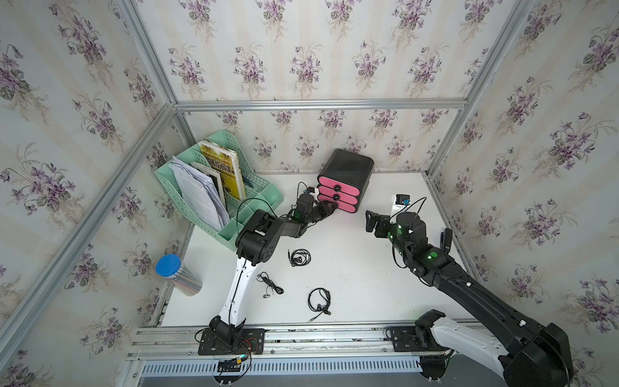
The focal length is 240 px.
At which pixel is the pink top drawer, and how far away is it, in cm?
(354, 190), 94.5 cm
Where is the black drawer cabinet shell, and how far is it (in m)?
(353, 170), 1.016 m
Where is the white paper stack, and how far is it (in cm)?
(203, 200), 87.4 cm
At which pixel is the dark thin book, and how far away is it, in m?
(215, 175), 0.929 m
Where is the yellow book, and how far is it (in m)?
(226, 161), 0.940 m
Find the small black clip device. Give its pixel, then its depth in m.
(448, 233), 0.961 m
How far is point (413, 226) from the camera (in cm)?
56.7
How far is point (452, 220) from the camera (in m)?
1.105
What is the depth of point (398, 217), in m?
0.608
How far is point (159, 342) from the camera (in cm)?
76.2
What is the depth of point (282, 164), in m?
1.230
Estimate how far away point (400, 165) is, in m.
1.249
